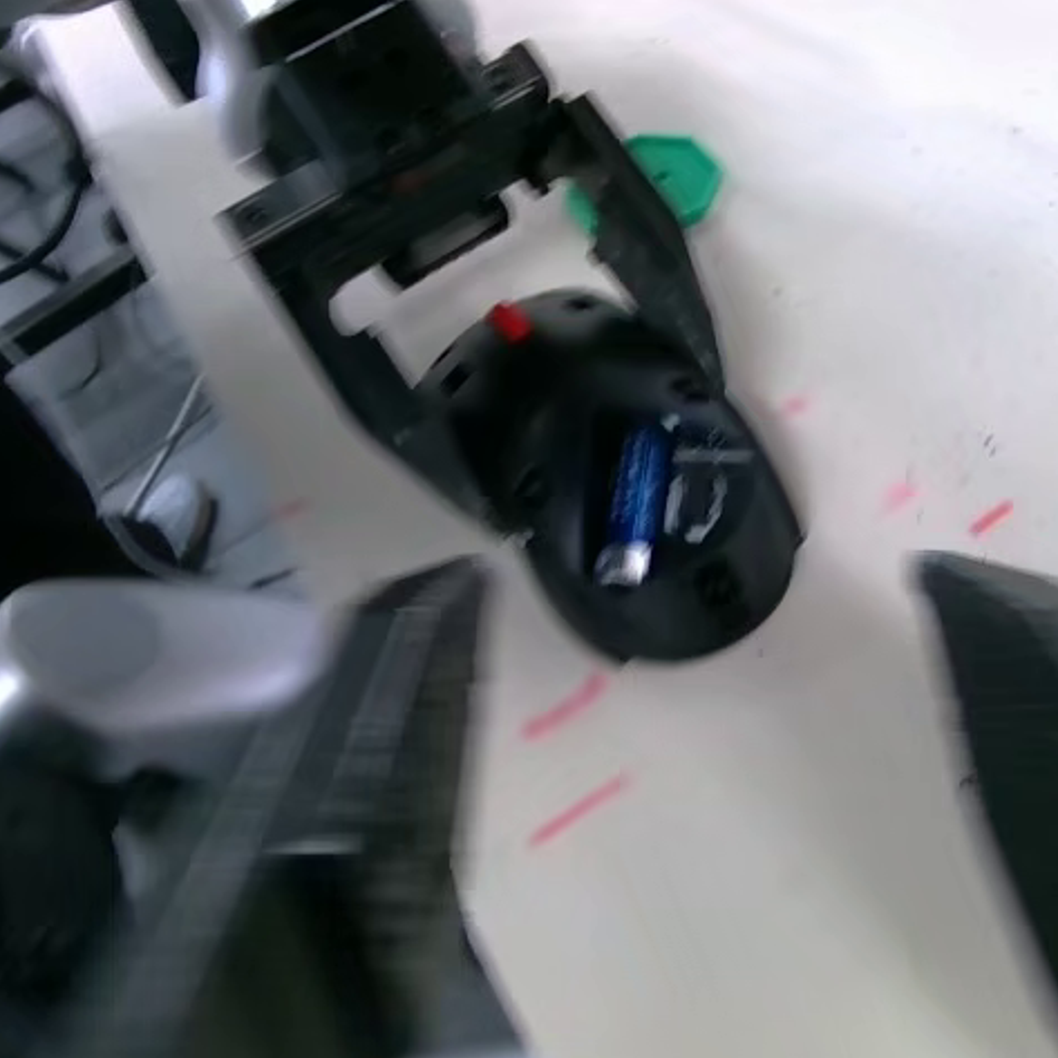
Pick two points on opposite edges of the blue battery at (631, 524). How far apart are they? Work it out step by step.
True size ≈ 3.4 cm
Opposite edges: (619, 583), (653, 426)
Size in the image = √((653 − 619)² + (583 − 426)²) = 161 px
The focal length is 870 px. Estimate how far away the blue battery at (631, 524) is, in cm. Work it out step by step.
Depth = focal length × true size ÷ size in the image = 870 × 3.4 ÷ 161 = 18.4 cm
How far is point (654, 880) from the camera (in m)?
0.16
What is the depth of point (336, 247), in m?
0.19
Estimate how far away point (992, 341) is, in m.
0.21
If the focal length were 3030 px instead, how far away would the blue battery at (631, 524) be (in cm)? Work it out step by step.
Depth = focal length × true size ÷ size in the image = 3030 × 3.4 ÷ 161 = 64.0 cm
